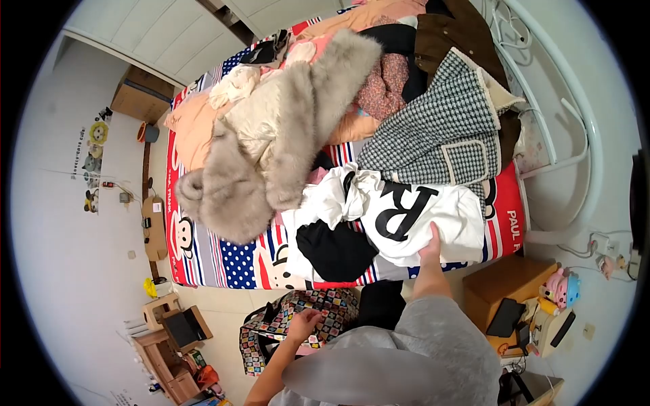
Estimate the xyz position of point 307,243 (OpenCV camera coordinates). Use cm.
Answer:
(-7.6, 13.8, 68.1)

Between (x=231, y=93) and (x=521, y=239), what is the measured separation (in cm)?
138.2

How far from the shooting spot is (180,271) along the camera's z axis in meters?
1.052

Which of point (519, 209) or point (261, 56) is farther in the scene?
point (261, 56)

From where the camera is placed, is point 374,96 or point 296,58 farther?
point 296,58

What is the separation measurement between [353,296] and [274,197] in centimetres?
72.9

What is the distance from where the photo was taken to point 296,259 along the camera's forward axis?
0.797m

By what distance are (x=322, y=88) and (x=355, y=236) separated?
51.5 cm

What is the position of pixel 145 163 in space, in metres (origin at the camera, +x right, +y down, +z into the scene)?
(-2.653, -0.564, 2.072)

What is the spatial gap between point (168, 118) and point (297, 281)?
4.882 feet

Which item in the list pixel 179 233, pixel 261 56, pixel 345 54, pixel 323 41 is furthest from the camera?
pixel 179 233

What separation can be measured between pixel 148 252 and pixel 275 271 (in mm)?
2271

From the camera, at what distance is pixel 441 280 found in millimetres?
380

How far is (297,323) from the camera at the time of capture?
17.88 inches

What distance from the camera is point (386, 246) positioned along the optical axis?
2.062 ft

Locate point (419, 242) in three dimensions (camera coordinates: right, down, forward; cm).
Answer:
(26.6, 11.9, 57.6)

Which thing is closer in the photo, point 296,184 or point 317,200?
point 317,200

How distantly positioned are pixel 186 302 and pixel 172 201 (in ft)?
3.996

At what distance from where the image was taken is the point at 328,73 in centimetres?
58.4

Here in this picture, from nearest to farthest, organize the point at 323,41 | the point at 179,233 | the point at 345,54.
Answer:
the point at 345,54
the point at 323,41
the point at 179,233

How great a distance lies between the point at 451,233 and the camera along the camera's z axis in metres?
0.572

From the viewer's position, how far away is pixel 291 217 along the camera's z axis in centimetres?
80.5

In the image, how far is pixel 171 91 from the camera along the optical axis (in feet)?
6.495
